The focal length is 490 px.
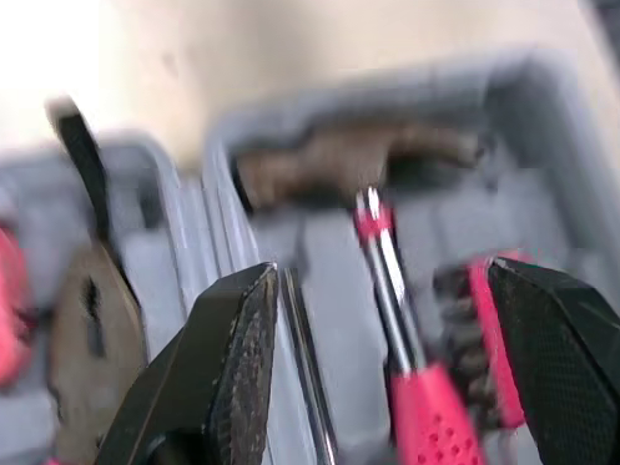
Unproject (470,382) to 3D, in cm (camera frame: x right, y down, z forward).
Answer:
(4.5, 4.2, 13.6)

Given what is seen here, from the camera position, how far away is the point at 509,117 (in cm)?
15.5

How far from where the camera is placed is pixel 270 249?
146 millimetres

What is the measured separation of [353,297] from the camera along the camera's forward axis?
141mm

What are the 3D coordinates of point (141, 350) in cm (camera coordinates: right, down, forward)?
(-4.6, 3.2, 13.7)

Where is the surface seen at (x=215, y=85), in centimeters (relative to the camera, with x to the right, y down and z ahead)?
(-3.2, -5.0, 16.9)

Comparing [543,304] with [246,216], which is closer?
[543,304]

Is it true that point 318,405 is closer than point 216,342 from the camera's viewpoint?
No

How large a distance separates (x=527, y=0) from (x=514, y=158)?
0.067 m

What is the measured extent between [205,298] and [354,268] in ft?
0.225

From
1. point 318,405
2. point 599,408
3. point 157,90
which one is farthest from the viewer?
point 157,90

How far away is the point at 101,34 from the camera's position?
0.174 meters

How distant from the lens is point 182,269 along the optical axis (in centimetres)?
13.9

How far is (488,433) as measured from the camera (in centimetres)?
13.2

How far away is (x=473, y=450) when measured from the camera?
0.127 m

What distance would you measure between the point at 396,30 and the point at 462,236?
81mm

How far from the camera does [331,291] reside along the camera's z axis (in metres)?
0.141

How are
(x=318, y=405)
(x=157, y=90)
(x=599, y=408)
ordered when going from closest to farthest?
(x=599, y=408) < (x=318, y=405) < (x=157, y=90)

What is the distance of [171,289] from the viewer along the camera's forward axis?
139 millimetres

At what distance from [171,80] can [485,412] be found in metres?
0.145

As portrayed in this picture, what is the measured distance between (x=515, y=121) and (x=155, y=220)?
0.385 ft

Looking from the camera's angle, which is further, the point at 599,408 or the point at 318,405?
the point at 318,405

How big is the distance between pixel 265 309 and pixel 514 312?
0.158 feet
